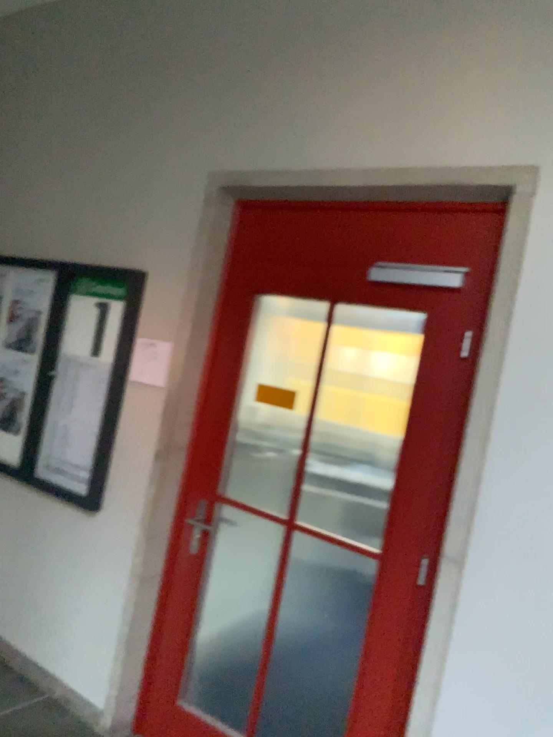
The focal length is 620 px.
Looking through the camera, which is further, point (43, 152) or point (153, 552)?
point (43, 152)

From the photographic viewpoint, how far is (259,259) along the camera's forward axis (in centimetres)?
263

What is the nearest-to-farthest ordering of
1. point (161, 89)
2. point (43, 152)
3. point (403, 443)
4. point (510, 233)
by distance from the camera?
point (510, 233) < point (403, 443) < point (161, 89) < point (43, 152)

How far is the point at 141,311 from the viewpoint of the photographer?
2.87 metres

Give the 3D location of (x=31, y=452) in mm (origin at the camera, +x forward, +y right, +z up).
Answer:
(3176, -1251, -470)

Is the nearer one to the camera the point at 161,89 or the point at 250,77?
the point at 250,77

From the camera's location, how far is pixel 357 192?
92.3 inches

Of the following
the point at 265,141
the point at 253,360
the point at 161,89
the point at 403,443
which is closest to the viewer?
the point at 403,443

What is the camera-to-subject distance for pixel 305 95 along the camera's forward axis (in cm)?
250

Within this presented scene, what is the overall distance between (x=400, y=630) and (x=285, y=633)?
1.52ft

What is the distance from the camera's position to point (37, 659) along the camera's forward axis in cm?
297

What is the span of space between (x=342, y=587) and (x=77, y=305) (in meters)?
1.87

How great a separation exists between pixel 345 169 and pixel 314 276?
0.42m

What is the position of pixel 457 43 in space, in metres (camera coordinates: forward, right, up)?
(2.16, 0.64, 1.11)

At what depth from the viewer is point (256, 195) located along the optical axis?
2.61m

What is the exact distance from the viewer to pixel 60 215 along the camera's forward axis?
3305 millimetres

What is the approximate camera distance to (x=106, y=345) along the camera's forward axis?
297 centimetres

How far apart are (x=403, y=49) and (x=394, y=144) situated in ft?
1.18

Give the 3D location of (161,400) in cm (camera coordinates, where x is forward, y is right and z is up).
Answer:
(272, -50, -17)

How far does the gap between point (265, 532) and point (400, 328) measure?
0.97 m

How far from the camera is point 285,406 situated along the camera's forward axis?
2.62 m

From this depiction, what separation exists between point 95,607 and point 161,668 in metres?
0.42
